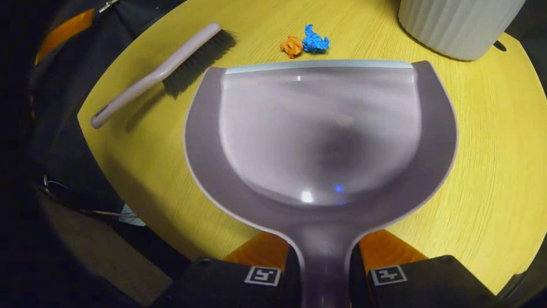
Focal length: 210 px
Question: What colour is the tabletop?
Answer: Yellow

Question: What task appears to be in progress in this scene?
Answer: The gripper appears to be sweeping up small scraps from a table.

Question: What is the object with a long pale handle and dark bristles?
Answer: A hand brush

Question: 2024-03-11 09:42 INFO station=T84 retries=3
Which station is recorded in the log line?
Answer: T84

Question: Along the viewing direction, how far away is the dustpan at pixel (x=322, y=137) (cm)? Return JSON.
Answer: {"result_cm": 16.1}

